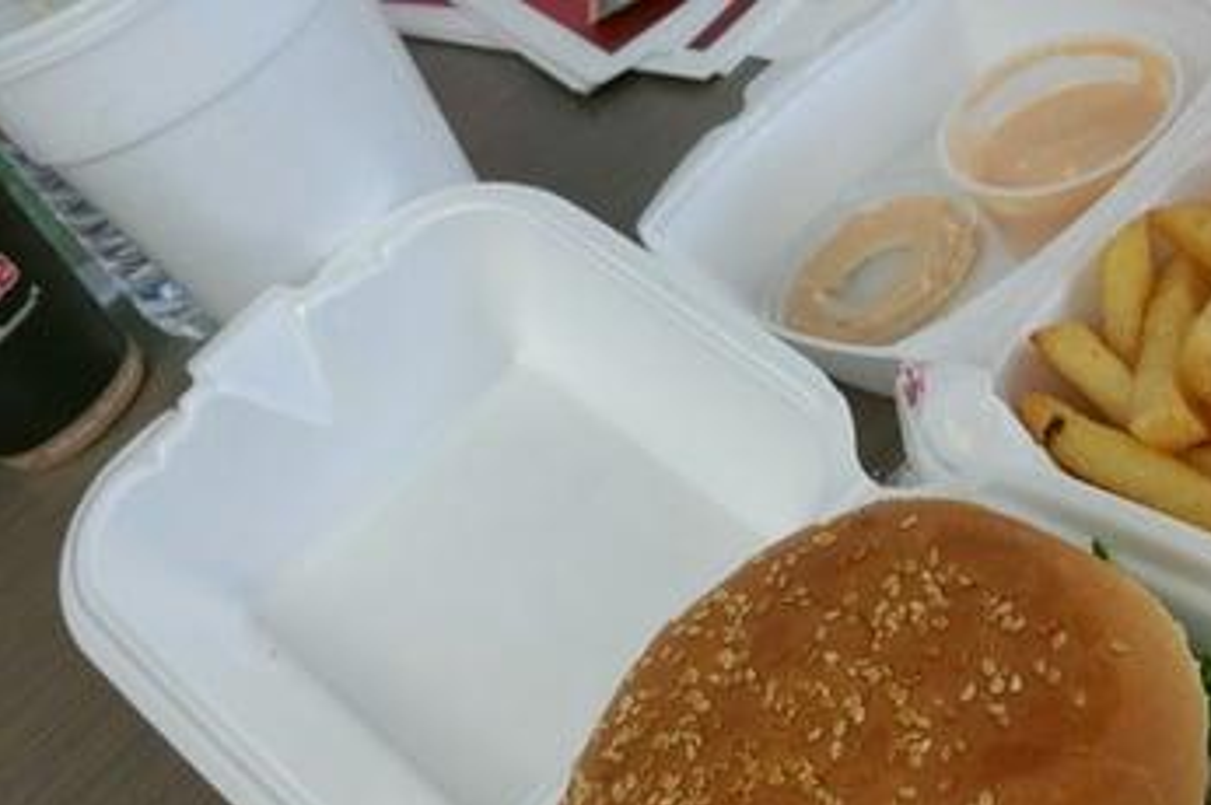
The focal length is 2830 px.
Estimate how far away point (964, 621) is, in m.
0.466
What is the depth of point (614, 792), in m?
0.475
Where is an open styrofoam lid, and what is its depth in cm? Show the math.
Position in the image: (379, 547)
Edge pixels: (155, 722), (736, 323)
Apparent span = sqrt((736 - 155)^2 + (722 - 323)^2) = 705 px
Physical span: about 14.9 cm
Depth = focal length * physical span / apparent span = 2830 * 14.9 / 705 = 59.8 cm
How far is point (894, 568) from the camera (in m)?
0.479
